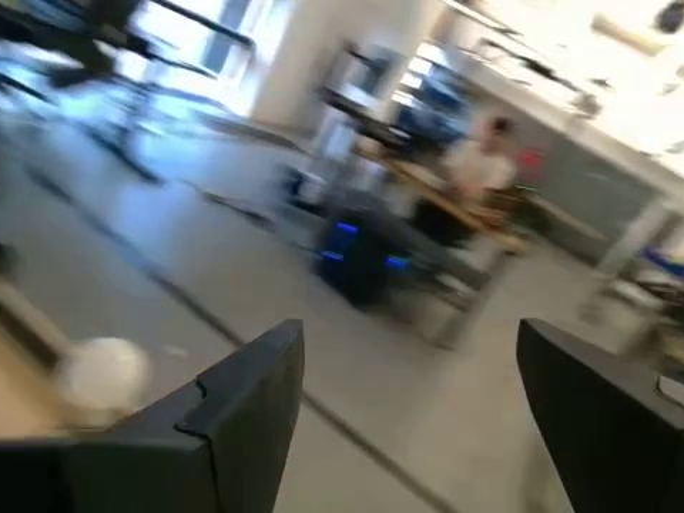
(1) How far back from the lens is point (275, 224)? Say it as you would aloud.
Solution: Twelve feet.
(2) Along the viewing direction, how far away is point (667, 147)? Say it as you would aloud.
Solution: Thirteen feet.
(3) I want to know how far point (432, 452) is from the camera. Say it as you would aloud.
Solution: Seven feet.
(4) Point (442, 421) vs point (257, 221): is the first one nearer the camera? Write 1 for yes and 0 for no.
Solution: 1
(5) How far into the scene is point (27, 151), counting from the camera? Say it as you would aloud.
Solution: Nine feet.
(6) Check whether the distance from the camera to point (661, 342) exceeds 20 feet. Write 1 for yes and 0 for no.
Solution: 0
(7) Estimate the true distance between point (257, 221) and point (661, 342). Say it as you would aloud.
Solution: Ten feet.
